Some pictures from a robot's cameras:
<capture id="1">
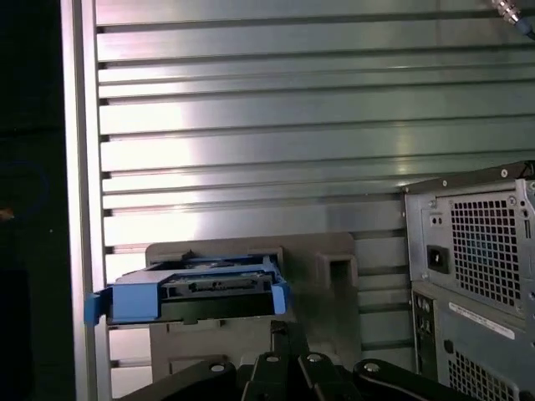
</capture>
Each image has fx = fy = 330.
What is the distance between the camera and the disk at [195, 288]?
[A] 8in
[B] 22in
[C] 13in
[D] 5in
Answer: [A]
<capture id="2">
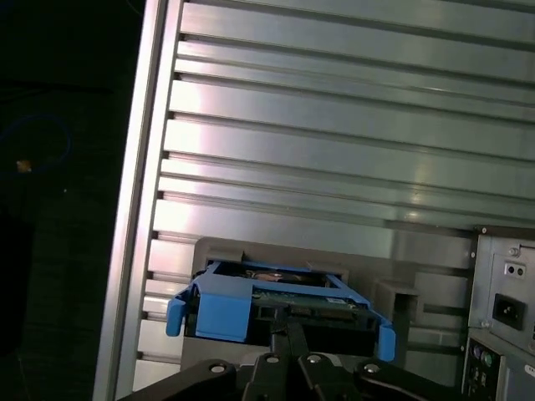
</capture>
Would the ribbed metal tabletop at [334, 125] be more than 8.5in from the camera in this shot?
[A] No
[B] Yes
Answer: [B]
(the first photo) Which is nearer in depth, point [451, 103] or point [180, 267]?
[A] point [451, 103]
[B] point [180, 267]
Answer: [B]
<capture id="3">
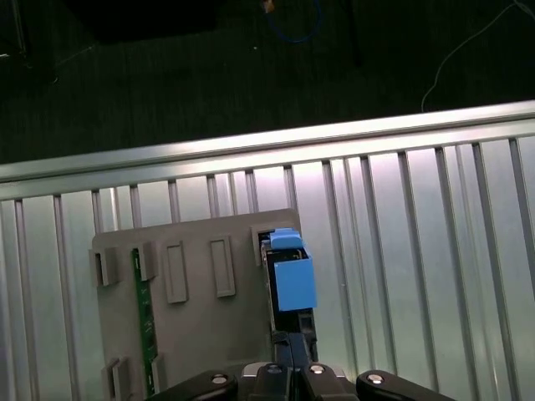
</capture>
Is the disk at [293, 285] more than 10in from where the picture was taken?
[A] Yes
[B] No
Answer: [B]
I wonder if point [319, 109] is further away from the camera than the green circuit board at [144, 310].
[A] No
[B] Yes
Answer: [B]
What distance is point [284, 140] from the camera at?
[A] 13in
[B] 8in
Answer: [A]
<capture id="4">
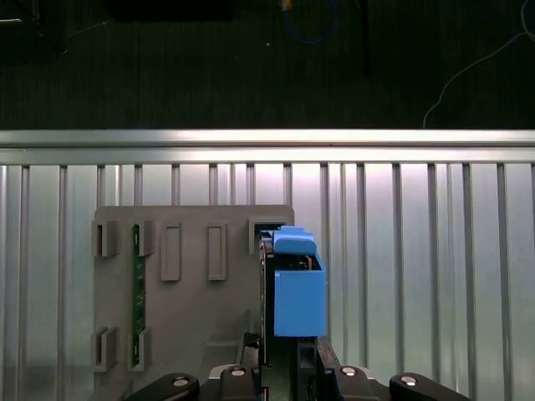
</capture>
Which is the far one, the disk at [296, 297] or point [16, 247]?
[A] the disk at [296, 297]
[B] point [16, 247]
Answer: [B]
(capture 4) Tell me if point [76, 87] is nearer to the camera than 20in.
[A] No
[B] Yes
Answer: [A]
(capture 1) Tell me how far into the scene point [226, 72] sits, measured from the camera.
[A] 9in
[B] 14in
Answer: [B]
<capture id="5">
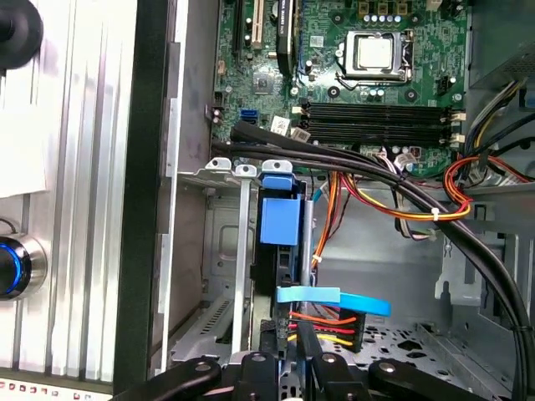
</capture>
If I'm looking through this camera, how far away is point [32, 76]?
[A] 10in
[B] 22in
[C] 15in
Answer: [C]
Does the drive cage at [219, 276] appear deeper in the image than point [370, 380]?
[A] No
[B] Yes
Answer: [B]
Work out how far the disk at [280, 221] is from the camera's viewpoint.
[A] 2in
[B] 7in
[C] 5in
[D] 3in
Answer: [B]
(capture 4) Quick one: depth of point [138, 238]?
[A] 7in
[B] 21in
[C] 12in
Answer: [C]
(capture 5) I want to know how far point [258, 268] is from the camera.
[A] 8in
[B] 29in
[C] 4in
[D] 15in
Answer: [A]
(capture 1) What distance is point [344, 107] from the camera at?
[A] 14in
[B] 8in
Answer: [A]
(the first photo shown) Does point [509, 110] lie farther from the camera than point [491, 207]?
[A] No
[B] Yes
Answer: [B]
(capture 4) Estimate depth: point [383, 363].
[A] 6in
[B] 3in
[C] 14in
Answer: [C]
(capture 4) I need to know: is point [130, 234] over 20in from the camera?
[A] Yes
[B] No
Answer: [B]
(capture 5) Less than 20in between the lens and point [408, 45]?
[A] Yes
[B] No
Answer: [A]
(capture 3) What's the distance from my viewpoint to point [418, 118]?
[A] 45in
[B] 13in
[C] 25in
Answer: [B]
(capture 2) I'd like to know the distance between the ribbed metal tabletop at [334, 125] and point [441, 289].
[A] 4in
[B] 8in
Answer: [B]
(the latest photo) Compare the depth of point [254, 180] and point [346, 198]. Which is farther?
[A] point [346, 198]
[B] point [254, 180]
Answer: [A]
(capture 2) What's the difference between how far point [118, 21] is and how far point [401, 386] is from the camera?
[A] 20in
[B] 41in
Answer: [B]
